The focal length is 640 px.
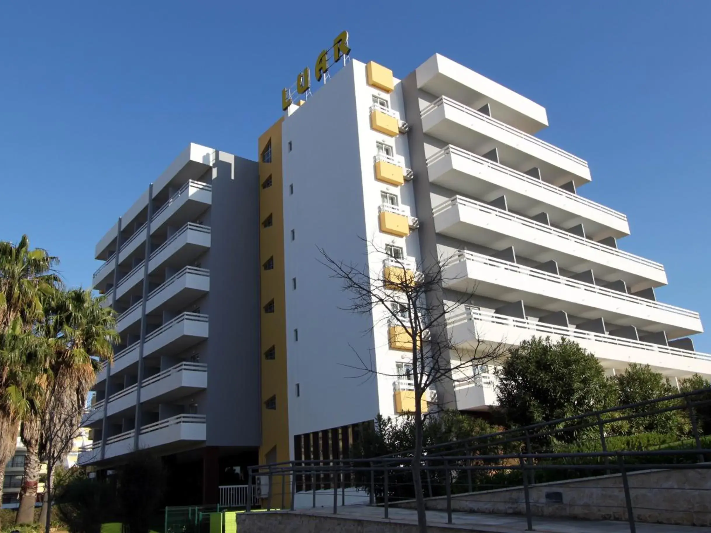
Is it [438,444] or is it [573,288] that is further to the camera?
[573,288]

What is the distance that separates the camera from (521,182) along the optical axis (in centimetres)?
3464

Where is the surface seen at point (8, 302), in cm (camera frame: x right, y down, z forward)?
(-1564, 161, 2833)

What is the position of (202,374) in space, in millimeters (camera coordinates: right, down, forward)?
(-8106, 5724, 33480)

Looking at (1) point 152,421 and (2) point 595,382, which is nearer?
(2) point 595,382

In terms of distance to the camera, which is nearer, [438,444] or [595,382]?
[438,444]

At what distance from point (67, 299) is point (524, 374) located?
21064 mm

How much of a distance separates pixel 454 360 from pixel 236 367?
1234cm

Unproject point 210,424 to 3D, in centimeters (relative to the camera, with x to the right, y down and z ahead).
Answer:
(-743, 810, 3244)

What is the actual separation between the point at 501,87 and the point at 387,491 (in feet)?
96.7

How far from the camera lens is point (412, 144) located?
3352 centimetres

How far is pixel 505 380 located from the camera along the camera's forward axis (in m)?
23.8

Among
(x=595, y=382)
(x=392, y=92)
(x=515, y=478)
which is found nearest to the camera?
(x=515, y=478)

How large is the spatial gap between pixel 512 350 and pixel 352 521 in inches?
543

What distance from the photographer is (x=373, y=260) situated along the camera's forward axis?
1116 inches

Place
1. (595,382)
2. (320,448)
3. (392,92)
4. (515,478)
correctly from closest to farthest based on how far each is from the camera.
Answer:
(515,478) → (595,382) → (320,448) → (392,92)

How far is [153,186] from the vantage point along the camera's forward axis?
141 ft

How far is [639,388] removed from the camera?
2679 cm

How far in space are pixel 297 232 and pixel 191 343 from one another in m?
8.92

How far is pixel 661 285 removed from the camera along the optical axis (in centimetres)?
4301

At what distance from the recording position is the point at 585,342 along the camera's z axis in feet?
103

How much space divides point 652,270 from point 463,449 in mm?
31102

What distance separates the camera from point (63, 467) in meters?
43.7
